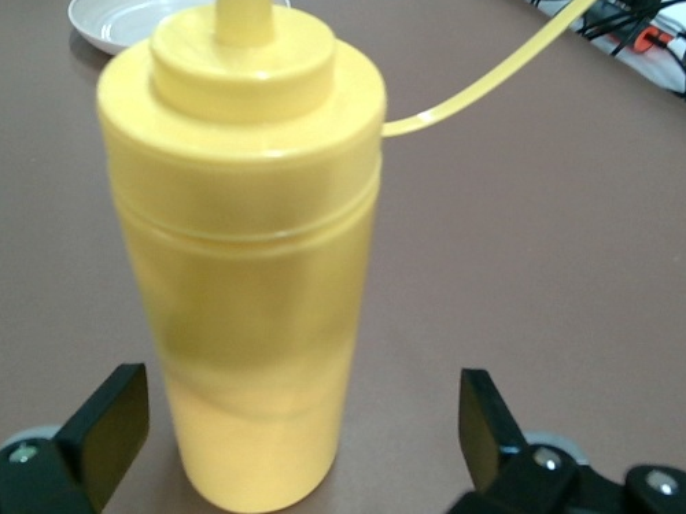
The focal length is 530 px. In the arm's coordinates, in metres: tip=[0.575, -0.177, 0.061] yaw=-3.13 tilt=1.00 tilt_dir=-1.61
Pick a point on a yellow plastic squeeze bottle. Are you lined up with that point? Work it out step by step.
Yellow plastic squeeze bottle: pixel (240, 117)
Going straight down, the gripper lands at: (308, 380)
Error right in the picture ≈ -0.015 m
Error up in the picture ≈ -0.006 m (measured in the arm's xy plane; from this camera angle, the point appears above the landing spot)
Picture right, in the arm's axes = (cos(yaw), sin(yaw)) = (cos(-3.13), sin(-3.13)) = (-1.000, -0.012)
Picture up, in the arm's axes = (-sin(yaw), cos(yaw)) = (0.012, -1.000)
Move = error right × picture right + error up × picture up = -0.015 × (-1.000, -0.012) + (-0.006) × (0.012, -1.000) = (0.015, 0.006) m
New position = tip + move = (0.575, -0.177) + (0.015, 0.006) = (0.590, -0.171) m
Length of the move = √(0.015² + 0.006²) = 0.016 m
Lined up (within 0.02 m)? 0.016 < 0.02, so yes
